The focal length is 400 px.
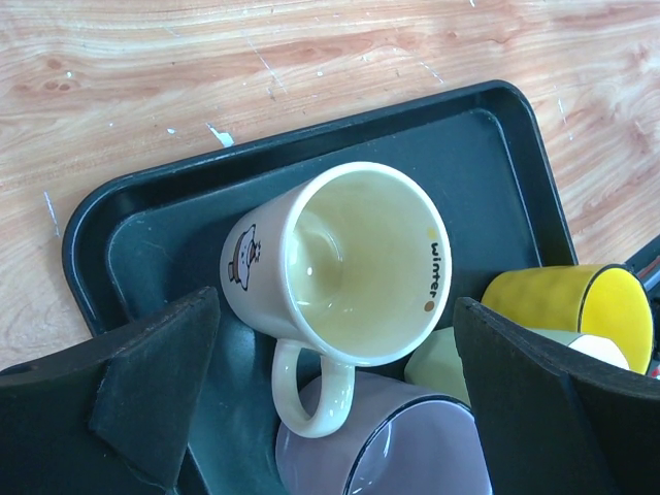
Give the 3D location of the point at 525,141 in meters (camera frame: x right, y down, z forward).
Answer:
(0.158, -0.091, 0.334)

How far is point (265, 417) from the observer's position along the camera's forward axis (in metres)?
0.230

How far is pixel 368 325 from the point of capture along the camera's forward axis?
19.6cm

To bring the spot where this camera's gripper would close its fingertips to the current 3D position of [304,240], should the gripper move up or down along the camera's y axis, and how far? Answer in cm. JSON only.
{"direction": "up", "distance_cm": 2.5}

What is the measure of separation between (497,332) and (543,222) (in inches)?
10.93

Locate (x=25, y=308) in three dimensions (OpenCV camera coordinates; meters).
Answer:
(-0.141, 0.026, 0.180)

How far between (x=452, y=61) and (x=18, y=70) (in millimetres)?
284

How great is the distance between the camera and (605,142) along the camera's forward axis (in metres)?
0.421

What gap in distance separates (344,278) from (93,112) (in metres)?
0.159

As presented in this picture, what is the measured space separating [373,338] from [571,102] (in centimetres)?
35.9

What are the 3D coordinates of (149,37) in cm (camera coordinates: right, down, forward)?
(-10.0, -11.4, 21.2)

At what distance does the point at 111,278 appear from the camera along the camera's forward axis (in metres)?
0.196

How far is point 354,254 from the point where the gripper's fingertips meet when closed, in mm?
88

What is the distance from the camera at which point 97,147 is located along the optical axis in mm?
198

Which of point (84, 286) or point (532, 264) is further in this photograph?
point (532, 264)

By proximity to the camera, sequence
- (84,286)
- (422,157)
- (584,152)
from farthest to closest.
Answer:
(584,152), (422,157), (84,286)

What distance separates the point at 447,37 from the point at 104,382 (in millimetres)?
337

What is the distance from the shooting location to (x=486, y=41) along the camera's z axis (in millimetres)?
340

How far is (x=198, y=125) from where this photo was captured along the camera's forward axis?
0.222 m

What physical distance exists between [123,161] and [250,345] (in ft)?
0.388

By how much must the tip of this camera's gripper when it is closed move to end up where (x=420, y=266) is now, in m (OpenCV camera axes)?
(0.040, -0.011, 0.037)

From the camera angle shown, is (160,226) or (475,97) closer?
(160,226)

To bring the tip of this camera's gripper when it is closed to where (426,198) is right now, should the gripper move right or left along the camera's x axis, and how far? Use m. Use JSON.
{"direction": "right", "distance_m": 0.039}

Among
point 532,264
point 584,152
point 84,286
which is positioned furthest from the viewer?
point 584,152

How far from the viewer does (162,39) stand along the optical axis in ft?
0.706

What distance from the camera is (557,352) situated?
0.092 m

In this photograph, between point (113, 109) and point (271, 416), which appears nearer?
point (113, 109)
